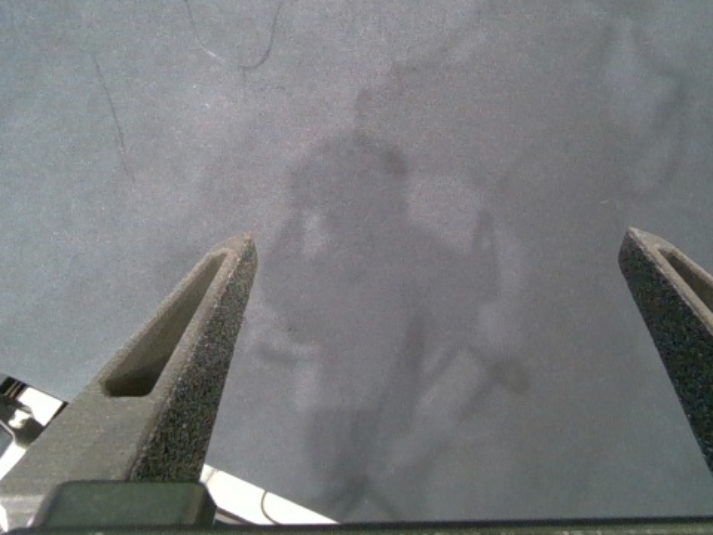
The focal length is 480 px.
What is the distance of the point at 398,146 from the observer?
253 millimetres

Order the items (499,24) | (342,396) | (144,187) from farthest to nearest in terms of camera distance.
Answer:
(342,396)
(144,187)
(499,24)

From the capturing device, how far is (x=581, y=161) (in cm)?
25.3

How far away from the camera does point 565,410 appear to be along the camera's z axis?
0.950ft

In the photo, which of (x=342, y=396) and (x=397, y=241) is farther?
(x=342, y=396)

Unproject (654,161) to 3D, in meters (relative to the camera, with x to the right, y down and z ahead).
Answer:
(0.165, -0.059, 0.252)

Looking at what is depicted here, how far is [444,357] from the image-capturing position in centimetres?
28.2

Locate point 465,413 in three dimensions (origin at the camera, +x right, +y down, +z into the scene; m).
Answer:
(0.067, 0.090, 0.291)

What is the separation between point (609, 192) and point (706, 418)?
0.655ft

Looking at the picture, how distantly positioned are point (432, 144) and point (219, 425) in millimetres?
205

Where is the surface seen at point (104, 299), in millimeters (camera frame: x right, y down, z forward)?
(-137, 18, 276)

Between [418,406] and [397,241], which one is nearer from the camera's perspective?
[397,241]

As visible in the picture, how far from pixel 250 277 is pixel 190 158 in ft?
0.49

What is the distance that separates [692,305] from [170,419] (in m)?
0.10

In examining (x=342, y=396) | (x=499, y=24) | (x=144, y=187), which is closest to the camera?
(x=499, y=24)

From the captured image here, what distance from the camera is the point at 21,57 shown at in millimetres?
246

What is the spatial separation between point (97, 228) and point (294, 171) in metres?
0.11

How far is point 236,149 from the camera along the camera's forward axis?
0.836 feet

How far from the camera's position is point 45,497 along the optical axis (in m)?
0.07

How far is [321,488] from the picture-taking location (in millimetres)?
305

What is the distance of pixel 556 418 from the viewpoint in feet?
0.95

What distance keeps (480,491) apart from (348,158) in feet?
0.73
